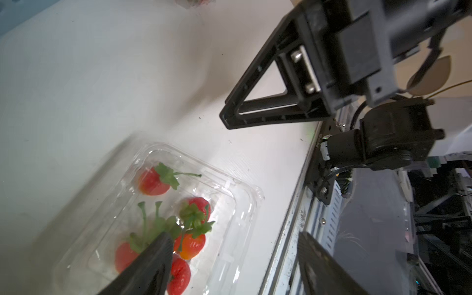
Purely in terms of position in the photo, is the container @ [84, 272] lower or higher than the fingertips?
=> lower
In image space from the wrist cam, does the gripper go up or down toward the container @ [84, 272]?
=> down
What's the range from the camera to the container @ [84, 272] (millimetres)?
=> 119 mm
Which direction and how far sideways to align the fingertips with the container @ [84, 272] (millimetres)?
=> 110 mm left
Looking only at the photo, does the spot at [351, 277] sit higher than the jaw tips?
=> no
